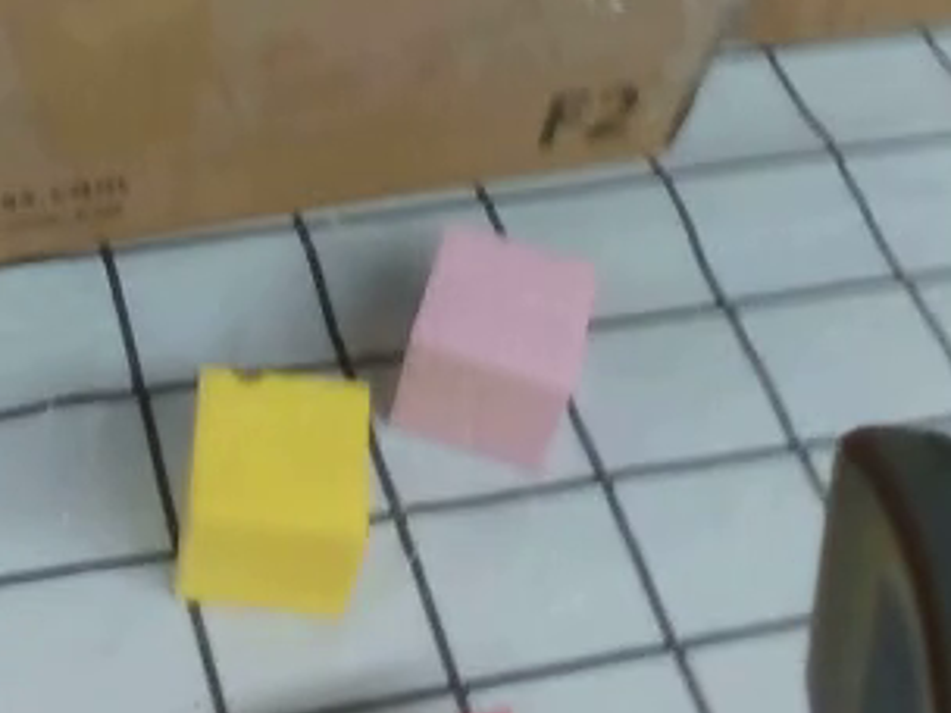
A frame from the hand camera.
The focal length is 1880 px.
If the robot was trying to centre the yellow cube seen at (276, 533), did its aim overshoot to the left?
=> No
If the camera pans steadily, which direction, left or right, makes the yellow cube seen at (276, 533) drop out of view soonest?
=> Right
